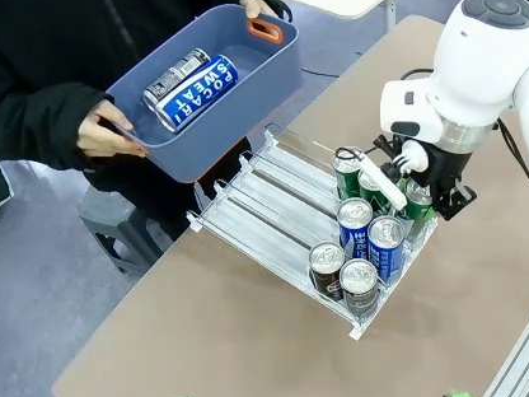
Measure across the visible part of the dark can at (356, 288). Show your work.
Actual size ~ 4.7 cm
Edge pixels: (342, 288), (377, 288)
Size in pixels = 377 - 342 = 35 px
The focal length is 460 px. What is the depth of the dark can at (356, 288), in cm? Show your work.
Distance = focal length * actual size / size in pixels = 460 * 4.7 / 35 = 61.8 cm
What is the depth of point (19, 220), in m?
2.061
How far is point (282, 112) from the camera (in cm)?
218.0
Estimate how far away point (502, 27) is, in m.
0.352
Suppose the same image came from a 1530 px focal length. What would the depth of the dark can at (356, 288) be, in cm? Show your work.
Distance = focal length * actual size / size in pixels = 1530 * 4.7 / 35 = 205.5 cm
